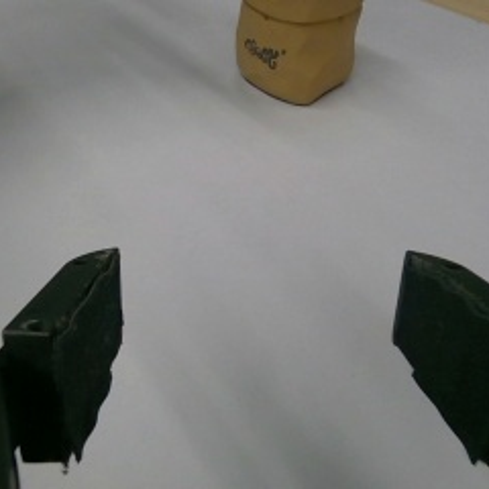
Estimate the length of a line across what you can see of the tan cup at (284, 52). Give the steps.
Actual size ~ 7.9 cm
Edges: (237, 52), (353, 52)
Size in pixels = 353 - 237 = 116 px
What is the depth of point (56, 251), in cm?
24.9
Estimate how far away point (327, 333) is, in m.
0.202
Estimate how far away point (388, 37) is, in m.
0.354
